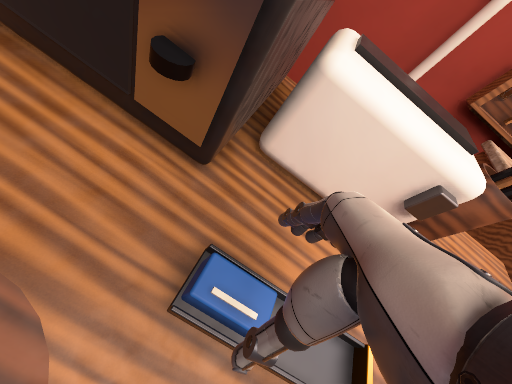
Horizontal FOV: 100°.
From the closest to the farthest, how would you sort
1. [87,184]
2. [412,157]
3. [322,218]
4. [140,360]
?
[322,218] → [140,360] → [87,184] → [412,157]

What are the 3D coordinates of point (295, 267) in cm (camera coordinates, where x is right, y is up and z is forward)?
(6.5, -12.4, 35.3)

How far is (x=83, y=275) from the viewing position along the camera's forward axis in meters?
0.225

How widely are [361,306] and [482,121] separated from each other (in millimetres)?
2150

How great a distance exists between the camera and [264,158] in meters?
0.445

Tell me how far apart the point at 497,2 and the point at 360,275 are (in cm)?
187.8

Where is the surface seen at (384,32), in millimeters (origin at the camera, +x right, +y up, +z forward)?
(851, 1057, 1425)

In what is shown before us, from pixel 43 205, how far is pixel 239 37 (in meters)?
0.272

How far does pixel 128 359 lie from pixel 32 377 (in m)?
0.070

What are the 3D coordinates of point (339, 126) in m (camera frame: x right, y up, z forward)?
(0.130, 0.102, 0.334)

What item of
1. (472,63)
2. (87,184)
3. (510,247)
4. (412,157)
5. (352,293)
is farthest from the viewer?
(472,63)

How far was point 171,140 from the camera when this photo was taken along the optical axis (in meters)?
0.337

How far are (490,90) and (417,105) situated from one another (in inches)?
64.13

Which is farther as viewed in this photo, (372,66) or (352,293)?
(372,66)

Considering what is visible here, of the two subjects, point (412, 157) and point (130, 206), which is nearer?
point (130, 206)

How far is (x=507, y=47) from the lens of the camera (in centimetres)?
127.0

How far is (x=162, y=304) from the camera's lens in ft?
0.804

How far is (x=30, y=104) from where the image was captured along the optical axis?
281 millimetres

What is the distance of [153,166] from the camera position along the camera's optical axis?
0.320m

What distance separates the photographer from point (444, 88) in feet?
4.928

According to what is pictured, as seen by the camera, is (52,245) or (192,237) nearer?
(52,245)

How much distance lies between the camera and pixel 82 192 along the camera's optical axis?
10.27 inches
